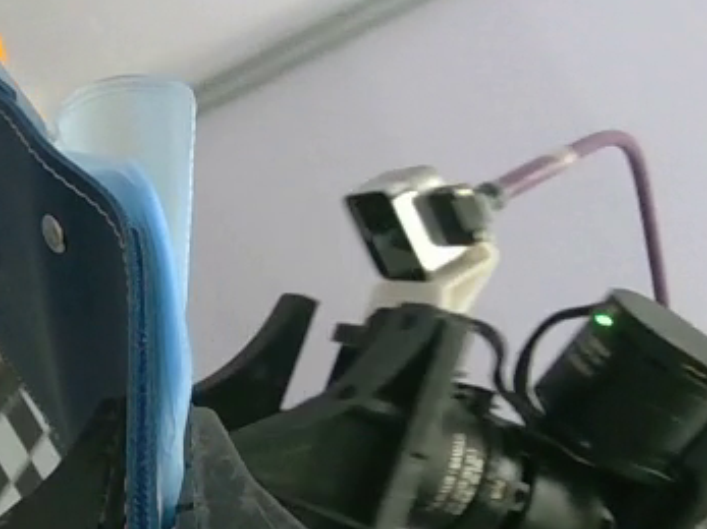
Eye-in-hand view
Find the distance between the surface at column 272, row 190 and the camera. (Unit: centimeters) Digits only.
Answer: 95.7
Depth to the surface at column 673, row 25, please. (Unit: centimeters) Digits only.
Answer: 91.5
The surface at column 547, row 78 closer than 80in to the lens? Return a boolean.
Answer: true
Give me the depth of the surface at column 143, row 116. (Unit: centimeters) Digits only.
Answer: 14.3
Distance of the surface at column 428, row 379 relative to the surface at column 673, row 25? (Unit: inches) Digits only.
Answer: 28.5
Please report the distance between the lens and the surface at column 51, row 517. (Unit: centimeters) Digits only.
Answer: 8.7
